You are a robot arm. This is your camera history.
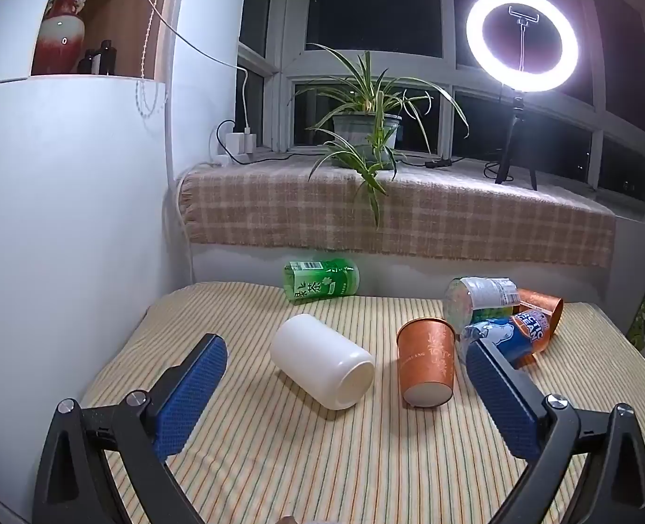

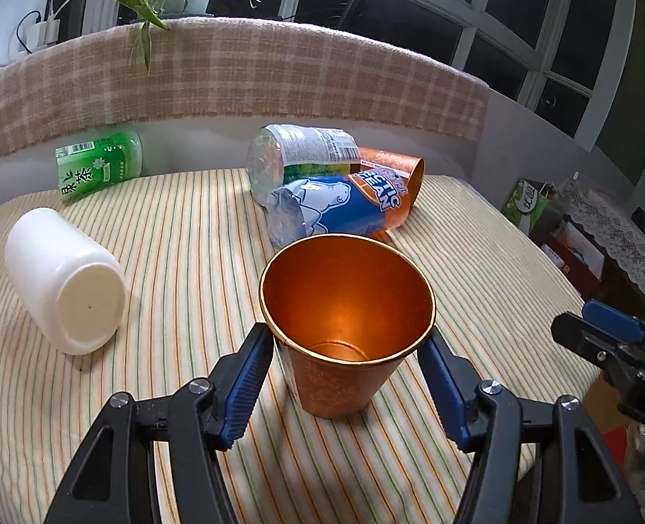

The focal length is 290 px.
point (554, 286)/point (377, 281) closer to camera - Point (377, 281).
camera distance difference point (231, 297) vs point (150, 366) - 55 mm.
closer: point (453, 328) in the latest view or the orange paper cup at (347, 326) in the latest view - The orange paper cup at (347, 326) in the latest view.
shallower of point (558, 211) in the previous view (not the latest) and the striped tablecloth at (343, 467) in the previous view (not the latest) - The striped tablecloth at (343, 467) in the previous view (not the latest).
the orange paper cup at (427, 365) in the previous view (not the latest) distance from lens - 262 mm.
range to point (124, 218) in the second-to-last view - 393 mm.
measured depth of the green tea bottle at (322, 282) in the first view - 460 mm.
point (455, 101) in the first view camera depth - 1003 mm.
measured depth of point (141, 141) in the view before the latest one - 401 mm.
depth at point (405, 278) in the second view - 132 mm.
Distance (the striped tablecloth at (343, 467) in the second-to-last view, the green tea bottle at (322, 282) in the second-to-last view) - 292 mm.
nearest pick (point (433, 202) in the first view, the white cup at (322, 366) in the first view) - The white cup at (322, 366) in the first view.
